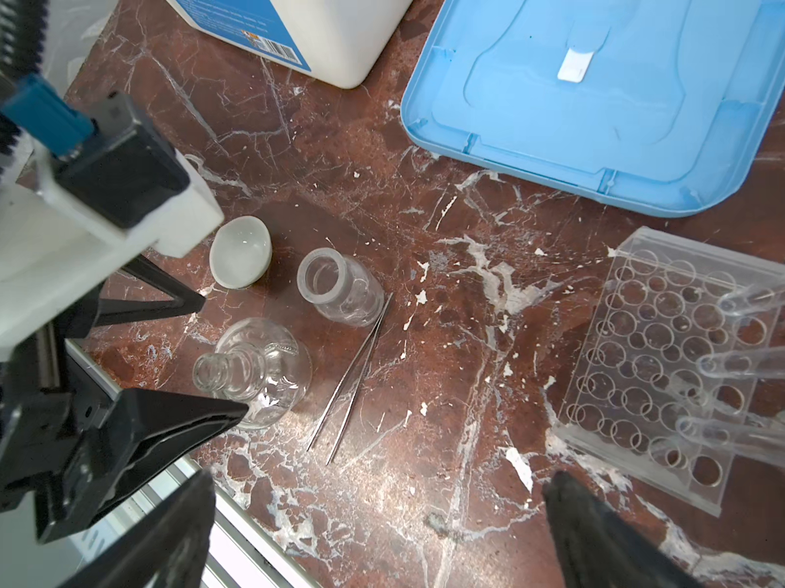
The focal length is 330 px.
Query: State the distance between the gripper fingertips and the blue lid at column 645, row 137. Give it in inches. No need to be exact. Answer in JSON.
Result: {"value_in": 12}
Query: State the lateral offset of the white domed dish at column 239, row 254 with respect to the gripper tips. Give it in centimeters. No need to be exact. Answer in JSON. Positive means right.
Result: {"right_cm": -13}
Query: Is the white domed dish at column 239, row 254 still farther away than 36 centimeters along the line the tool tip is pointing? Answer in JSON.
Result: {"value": false}
